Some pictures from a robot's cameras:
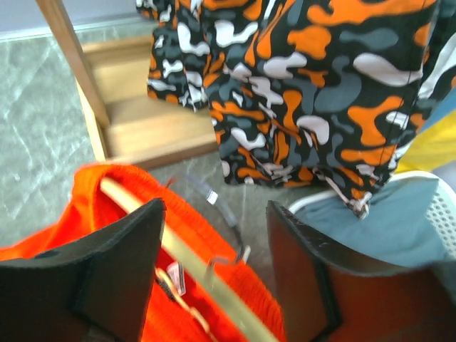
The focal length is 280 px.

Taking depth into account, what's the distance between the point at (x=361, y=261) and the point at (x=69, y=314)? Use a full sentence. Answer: The actual distance between the point at (x=361, y=261) and the point at (x=69, y=314) is close to 7cm.
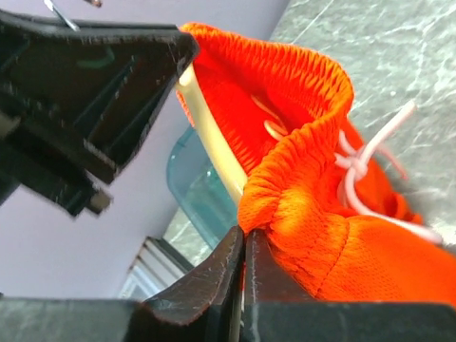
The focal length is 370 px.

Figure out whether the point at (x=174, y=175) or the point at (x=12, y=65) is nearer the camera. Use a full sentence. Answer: In the comparison between the point at (x=12, y=65) and the point at (x=174, y=175), the closer to the camera is the point at (x=12, y=65).
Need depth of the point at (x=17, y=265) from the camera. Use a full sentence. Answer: From the lens, the point at (x=17, y=265) is about 68cm away.
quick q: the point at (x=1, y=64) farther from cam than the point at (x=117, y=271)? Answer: No.
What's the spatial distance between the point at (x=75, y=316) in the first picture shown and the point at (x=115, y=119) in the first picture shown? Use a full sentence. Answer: The direct distance between the point at (x=75, y=316) in the first picture shown and the point at (x=115, y=119) in the first picture shown works out to 49cm.
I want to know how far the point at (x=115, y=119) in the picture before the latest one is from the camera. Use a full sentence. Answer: The point at (x=115, y=119) in the picture before the latest one sits 50cm from the camera.
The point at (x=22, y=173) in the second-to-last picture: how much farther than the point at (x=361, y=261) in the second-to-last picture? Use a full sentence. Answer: Relative to the point at (x=361, y=261) in the second-to-last picture, the point at (x=22, y=173) in the second-to-last picture is further back by 38cm.
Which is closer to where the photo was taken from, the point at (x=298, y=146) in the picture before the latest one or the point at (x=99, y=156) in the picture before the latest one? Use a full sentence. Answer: In the comparison between the point at (x=298, y=146) in the picture before the latest one and the point at (x=99, y=156) in the picture before the latest one, the closer to the camera is the point at (x=298, y=146) in the picture before the latest one.
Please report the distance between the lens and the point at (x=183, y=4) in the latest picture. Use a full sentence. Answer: The point at (x=183, y=4) in the latest picture is at a depth of 71cm.
